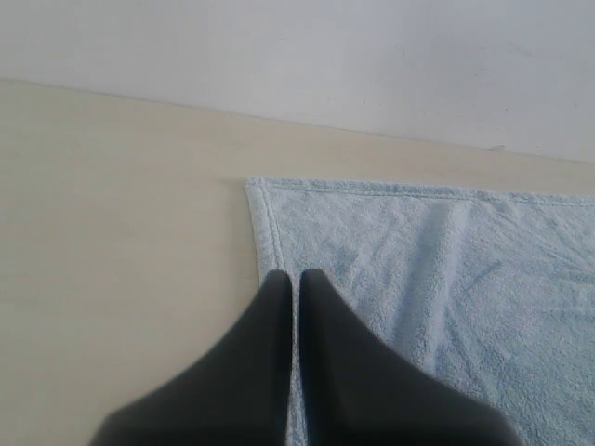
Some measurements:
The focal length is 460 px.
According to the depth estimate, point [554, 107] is 673 millimeters from the camera.
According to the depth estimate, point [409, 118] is 684 millimeters from the camera.
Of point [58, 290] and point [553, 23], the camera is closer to point [58, 290].
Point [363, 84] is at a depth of 654 millimeters.
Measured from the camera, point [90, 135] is 560 millimeters away.
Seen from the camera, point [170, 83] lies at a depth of 657 millimeters.
